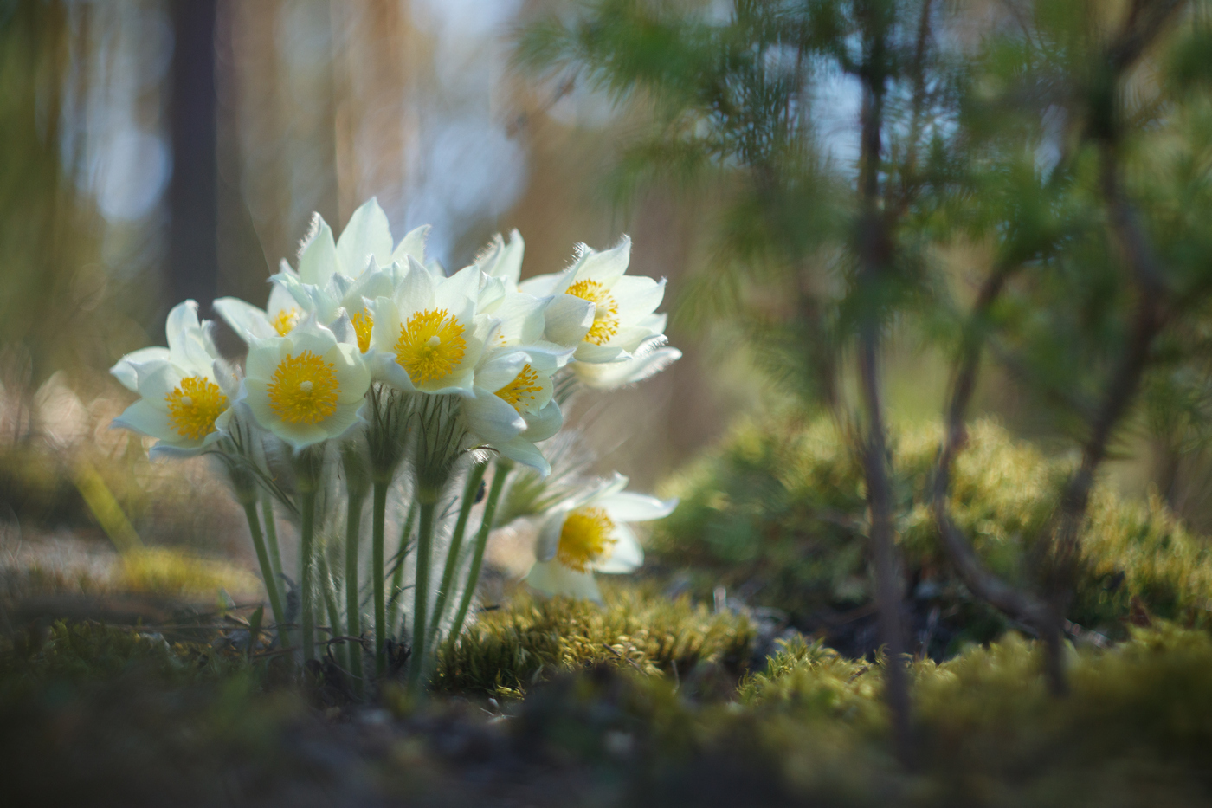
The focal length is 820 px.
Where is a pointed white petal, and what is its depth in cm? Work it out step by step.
Location: (365, 239)
Edge pixels: (351, 277), (377, 199)
Size in pixels = √((377 - 351)² + (277 - 199)²) = 82 px
True size ≈ 2.8 cm
Distance from the camera = focal length × true size / size in pixels = 820 × 2.8 / 82 = 28.0 cm
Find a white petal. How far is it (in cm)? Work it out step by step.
Location: (635, 506)
Edge pixels: (594, 504), (675, 507)
Size in pixels = √((675 - 594)² + (507 - 504)²) = 81 px
True size ≈ 3.1 cm
Distance from the camera = focal length × true size / size in pixels = 820 × 3.1 / 81 = 31.4 cm
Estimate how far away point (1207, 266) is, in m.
0.25
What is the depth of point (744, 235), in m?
0.30
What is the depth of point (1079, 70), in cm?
27.0
